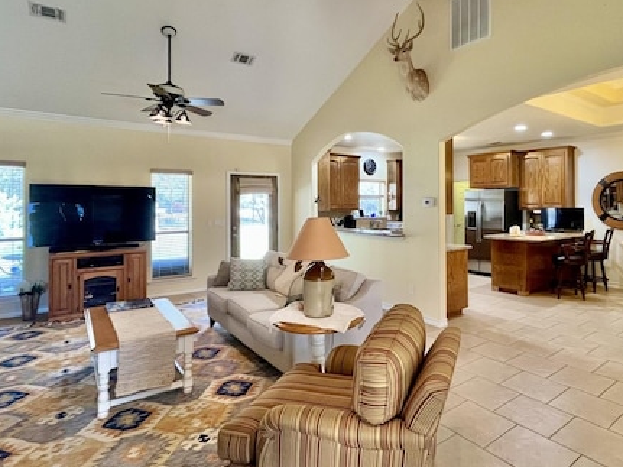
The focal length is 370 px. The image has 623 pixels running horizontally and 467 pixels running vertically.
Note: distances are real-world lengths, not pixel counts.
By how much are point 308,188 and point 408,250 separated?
2.63m

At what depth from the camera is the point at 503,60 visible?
3326 mm

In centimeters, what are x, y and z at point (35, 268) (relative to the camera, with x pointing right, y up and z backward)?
(-357, -41, -564)

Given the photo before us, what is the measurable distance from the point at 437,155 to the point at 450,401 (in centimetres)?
261

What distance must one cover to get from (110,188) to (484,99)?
16.4ft

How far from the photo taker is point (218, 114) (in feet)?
19.3

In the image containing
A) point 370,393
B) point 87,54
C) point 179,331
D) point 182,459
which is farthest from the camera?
point 87,54

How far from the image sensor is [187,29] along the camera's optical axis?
4.22 meters

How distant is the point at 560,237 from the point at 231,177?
5.65 meters

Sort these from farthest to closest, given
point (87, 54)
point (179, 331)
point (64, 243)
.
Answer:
point (64, 243)
point (87, 54)
point (179, 331)

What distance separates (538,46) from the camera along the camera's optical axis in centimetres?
300

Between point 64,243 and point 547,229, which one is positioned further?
point 547,229

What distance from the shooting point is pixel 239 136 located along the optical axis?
667 centimetres

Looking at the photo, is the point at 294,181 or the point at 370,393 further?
the point at 294,181

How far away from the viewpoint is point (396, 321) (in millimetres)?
1833

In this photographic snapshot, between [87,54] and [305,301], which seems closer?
[305,301]

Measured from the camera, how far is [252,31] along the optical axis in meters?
4.36

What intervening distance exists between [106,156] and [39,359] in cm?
291

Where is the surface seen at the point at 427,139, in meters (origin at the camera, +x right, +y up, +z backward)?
(1.41, 1.14, -4.26)

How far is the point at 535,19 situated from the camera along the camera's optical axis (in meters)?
2.99

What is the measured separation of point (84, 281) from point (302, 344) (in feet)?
12.0

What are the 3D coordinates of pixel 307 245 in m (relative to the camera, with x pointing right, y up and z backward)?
(-0.01, -0.06, -2.57)

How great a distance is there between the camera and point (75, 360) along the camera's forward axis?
13.1 ft
